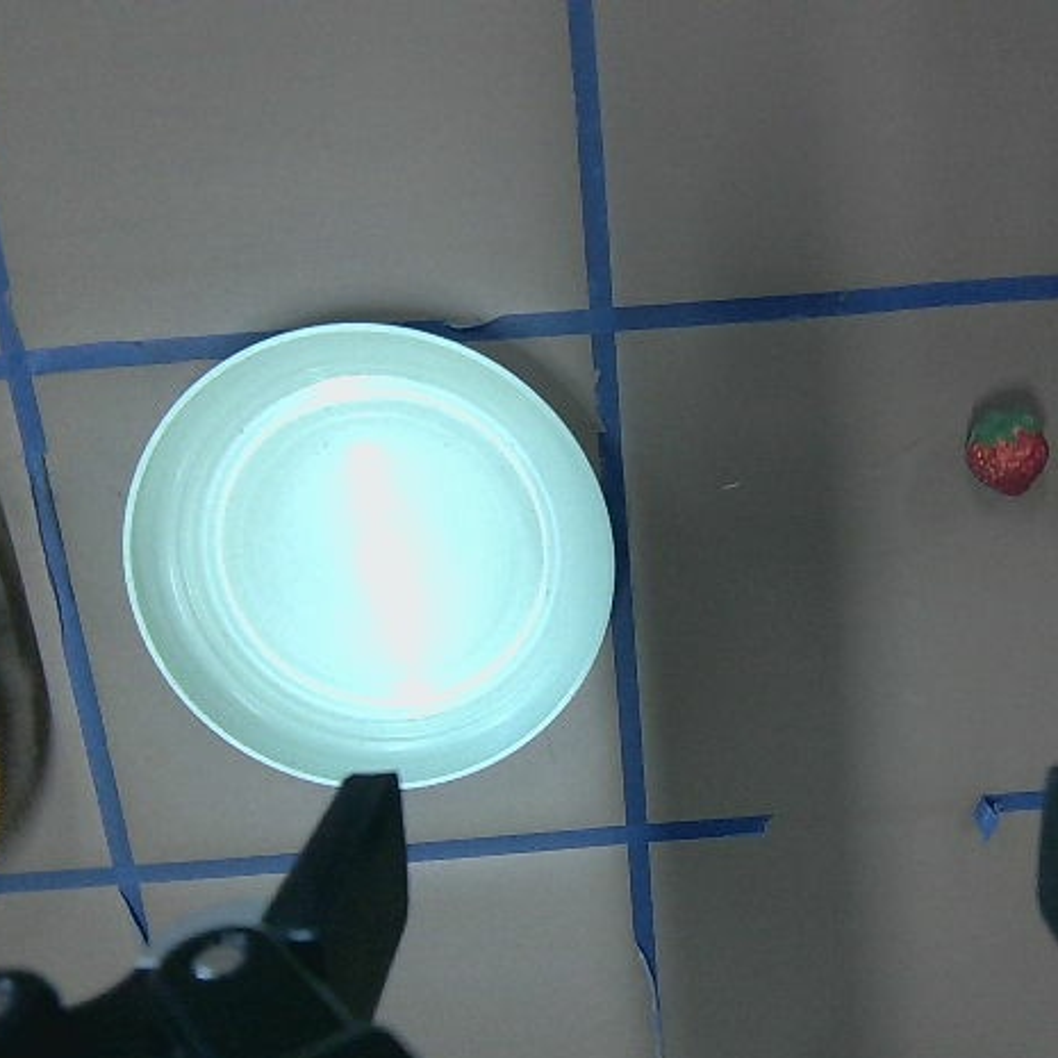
Distance of the plate seen at [369, 558] relative to the strawberry seen at [1006, 453], in meters? Digits only.
0.266
Set the gripper width for the strawberry: how wide is it, in meters? Digits only.
0.031
Please tell me the depth of the strawberry as seen from the camera. (Unit: meters) Digits only.
0.429
